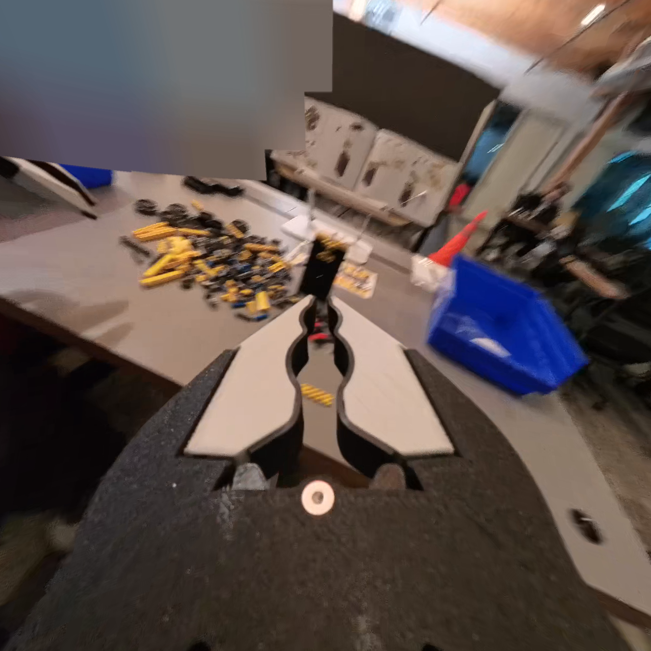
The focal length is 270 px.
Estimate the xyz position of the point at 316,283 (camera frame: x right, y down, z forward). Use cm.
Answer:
(-1.5, -7.1, 46.5)

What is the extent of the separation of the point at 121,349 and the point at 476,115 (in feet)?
2.365

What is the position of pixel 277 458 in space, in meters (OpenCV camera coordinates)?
(-0.012, 0.034, 0.069)

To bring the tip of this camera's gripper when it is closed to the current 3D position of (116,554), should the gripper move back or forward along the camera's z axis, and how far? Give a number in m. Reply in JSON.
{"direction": "back", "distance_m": 0.105}

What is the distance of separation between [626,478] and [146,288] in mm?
2333

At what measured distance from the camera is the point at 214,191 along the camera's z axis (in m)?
0.709

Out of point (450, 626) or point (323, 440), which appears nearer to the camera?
point (450, 626)

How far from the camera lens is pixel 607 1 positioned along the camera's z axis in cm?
344.4

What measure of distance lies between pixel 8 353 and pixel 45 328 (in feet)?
2.512

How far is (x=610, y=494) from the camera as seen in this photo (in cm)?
36.3

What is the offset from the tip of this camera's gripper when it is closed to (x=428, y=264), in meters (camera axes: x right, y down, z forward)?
(0.322, -0.175, 0.698)

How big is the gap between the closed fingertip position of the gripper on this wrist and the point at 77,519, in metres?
0.882

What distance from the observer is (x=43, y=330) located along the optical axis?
29.9cm

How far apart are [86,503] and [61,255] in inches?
22.34

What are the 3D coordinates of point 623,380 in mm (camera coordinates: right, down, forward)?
(2679, 496, 2459)

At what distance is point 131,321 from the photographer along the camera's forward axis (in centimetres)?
31.6

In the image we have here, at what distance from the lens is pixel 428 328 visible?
543 millimetres

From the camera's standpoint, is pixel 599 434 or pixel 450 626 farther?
pixel 599 434

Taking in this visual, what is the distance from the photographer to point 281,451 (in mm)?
69

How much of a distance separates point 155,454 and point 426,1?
7.947 meters

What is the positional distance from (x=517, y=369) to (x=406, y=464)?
0.475 meters

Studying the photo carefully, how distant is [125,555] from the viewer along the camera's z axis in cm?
4.6

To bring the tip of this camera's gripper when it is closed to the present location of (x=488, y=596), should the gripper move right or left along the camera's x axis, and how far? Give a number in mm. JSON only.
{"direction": "right", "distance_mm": 24}

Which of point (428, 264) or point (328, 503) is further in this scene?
point (428, 264)

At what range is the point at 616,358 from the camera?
1.749 m

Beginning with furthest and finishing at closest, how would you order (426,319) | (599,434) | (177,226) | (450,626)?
(599,434)
(426,319)
(177,226)
(450,626)

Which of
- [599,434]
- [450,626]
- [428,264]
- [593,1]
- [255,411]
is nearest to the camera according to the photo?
[450,626]
